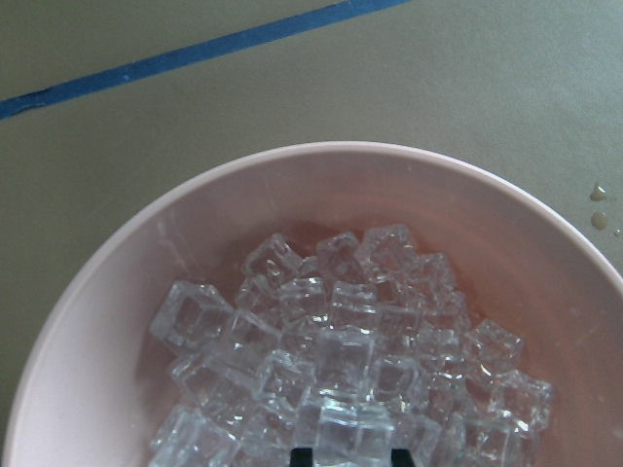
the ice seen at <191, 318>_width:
27 millimetres
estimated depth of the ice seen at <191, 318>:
190 millimetres
